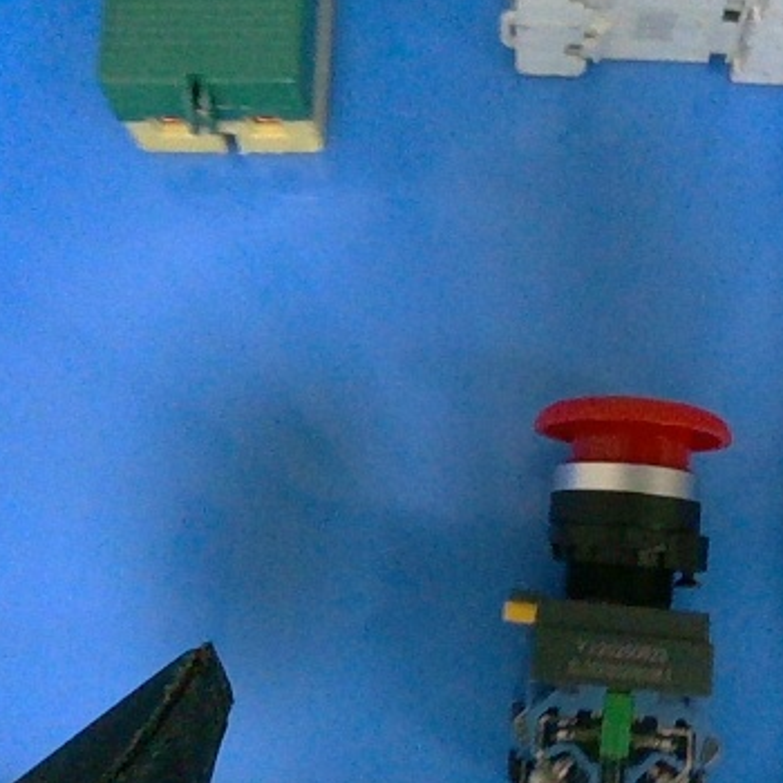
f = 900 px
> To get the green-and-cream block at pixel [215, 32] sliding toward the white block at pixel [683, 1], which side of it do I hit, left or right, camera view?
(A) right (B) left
(B) left
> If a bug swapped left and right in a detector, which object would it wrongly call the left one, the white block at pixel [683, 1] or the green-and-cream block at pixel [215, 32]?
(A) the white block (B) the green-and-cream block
(A) the white block
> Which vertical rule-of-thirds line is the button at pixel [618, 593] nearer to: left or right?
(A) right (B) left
(A) right
